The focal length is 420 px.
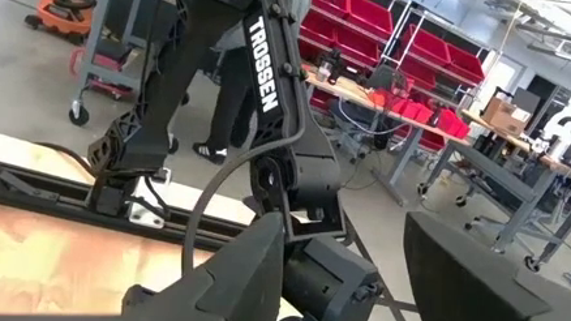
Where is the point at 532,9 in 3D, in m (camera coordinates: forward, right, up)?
(5.006, 3.058, 1.865)

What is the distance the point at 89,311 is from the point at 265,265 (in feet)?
1.575

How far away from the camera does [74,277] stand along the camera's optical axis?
513mm

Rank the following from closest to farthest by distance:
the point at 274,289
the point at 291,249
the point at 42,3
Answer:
the point at 274,289
the point at 291,249
the point at 42,3

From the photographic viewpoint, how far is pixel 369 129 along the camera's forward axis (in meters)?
3.501

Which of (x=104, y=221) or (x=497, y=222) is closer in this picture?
(x=104, y=221)

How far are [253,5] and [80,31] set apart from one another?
151.50 inches

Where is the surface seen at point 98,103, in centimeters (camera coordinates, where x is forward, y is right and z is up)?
(295.9, -130.4, 39.7)

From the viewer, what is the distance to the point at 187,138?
121.64 inches

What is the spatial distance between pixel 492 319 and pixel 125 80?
312.9cm

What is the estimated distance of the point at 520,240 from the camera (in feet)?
11.902

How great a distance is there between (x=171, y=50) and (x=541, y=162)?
3.220 metres

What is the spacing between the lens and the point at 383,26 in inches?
165.45

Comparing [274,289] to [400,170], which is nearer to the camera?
[274,289]

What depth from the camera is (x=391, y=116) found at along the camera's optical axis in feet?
10.825

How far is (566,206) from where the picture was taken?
341.6 cm

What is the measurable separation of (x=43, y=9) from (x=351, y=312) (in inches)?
161.99

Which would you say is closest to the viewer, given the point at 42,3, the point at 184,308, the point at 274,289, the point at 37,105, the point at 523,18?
the point at 184,308

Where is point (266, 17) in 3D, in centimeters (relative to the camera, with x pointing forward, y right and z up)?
(40.1, -1.8, 13.7)

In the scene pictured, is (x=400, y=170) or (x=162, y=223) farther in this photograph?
(x=400, y=170)

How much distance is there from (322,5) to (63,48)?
2.333m

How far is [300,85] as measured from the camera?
15.59 inches

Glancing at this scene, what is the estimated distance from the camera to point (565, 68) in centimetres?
517.1
